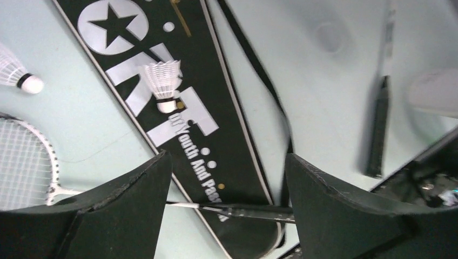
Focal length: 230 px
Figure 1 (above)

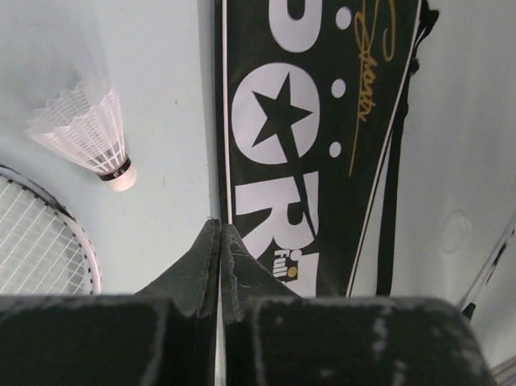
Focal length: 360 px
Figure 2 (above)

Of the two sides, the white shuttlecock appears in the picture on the left.
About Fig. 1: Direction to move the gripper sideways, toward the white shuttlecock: left.
